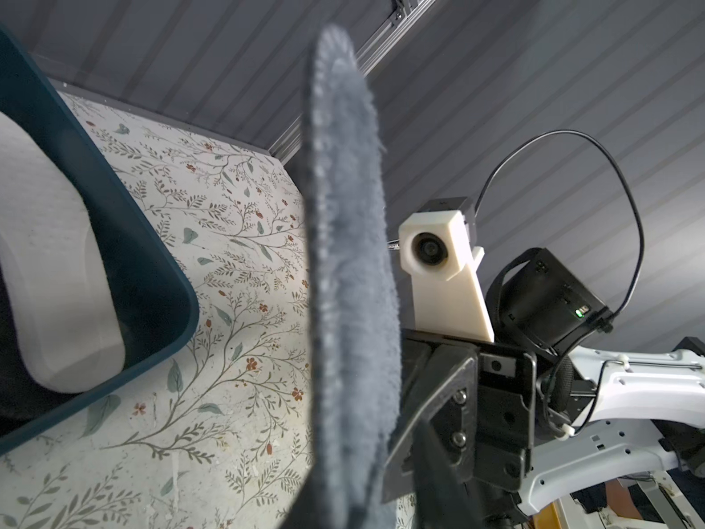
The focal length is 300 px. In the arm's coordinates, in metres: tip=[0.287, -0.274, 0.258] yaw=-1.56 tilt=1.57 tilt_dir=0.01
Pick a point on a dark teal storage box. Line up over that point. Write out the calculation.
Dark teal storage box: at (142, 253)
Going straight down, the gripper lands: below the picture
Offset right in the picture ≈ -0.122 m
Offset up in the picture ≈ 0.182 m
Picture right, in the arm's axes = (cos(yaw), sin(yaw)) = (cos(-1.56), sin(-1.56)) = (0.011, -1.000)
Picture up, in the arm's axes = (-sin(yaw), cos(yaw)) = (1.000, 0.011)
Move = offset right * picture right + offset up * picture up = -0.122 * (0.011, -1.000) + 0.182 * (1.000, 0.011) = (0.181, 0.124) m
New position = tip + move = (0.287, -0.274) + (0.181, 0.124) = (0.468, -0.150) m
Length of the move = sqrt(0.181^2 + 0.124^2) = 0.219 m
Lined up before the move (within 0.02 m)? 0.219 >= 0.02, so no
